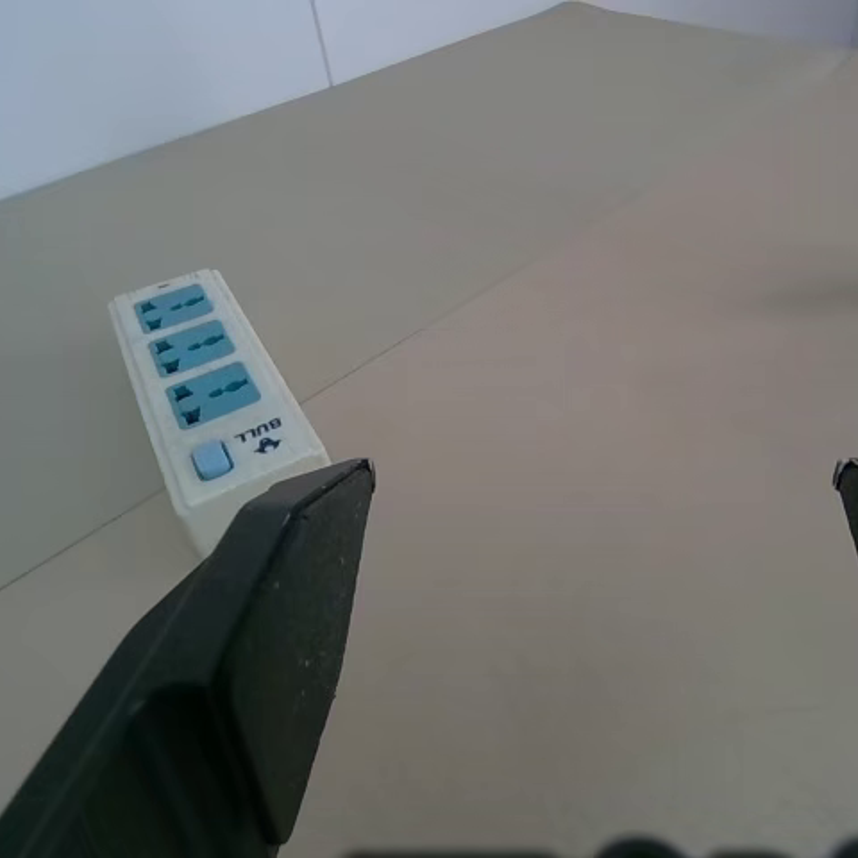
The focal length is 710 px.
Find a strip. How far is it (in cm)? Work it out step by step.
Pixel: (215, 403)
Opposite edges: (148, 433), (271, 364)
Size in the image = sqrt((271 - 148)^2 + (433 - 364)^2) = 141 px
Physical size: about 5.3 cm
Depth = focal length * physical size / size in the image = 710 * 5.3 / 141 = 26.7 cm
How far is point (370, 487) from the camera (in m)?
0.103
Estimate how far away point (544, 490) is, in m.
0.284
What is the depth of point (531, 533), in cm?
26.8
